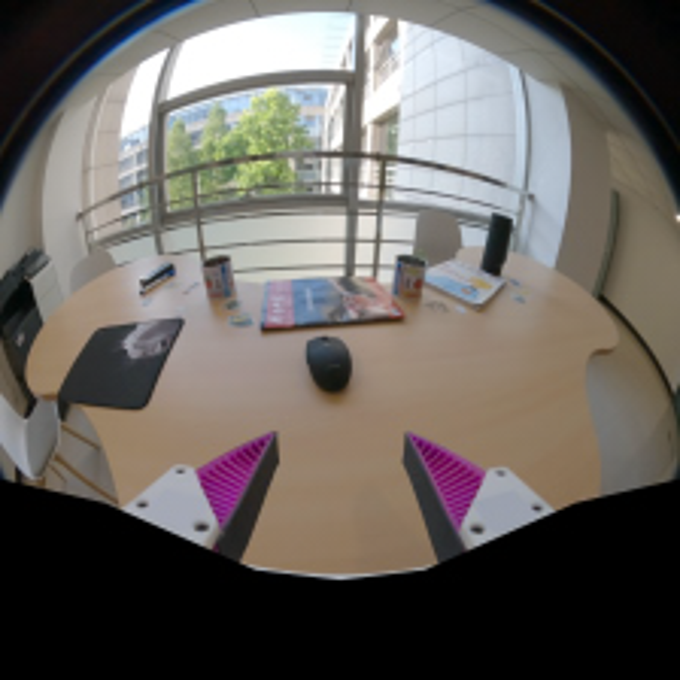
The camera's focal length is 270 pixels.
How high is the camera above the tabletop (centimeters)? about 27.6 centimetres
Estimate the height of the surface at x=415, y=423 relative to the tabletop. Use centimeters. about 0.0 centimetres
